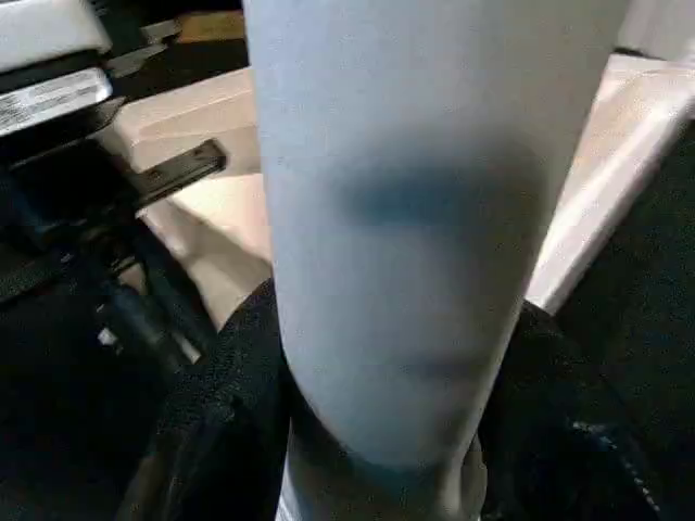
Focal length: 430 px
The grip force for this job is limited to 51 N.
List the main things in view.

pale rounded object, black gripper-like parts, dark mechanical device with a label, beige surfaces

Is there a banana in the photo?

No, there is no banana in view.

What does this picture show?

A blurry close-up of a pale, smooth, rounded object between dark shapes at the bottom, with a black mechanical device on the left and beige surfaces behind.

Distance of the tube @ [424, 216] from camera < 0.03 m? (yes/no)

No

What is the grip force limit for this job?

The grip force limit is 51 N.

